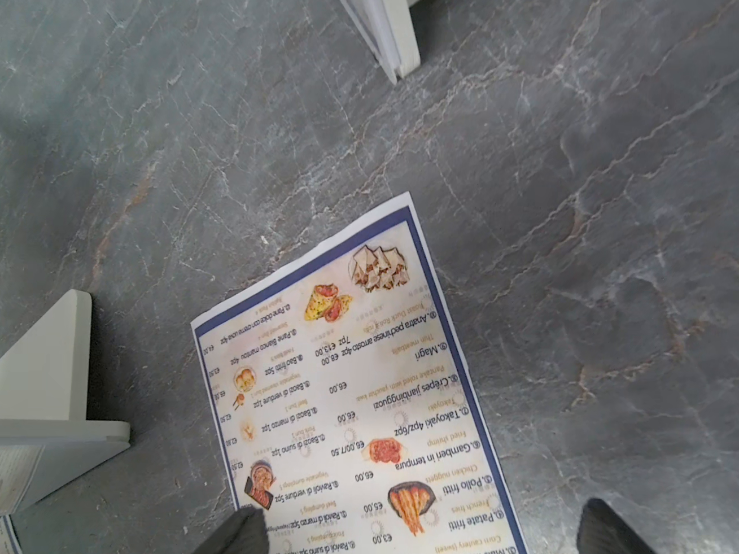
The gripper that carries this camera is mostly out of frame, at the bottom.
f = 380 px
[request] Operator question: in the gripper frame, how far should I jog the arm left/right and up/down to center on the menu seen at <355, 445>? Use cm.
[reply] 2.9 cm left, 3.5 cm down.
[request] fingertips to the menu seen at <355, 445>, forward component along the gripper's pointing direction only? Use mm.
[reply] 67 mm.
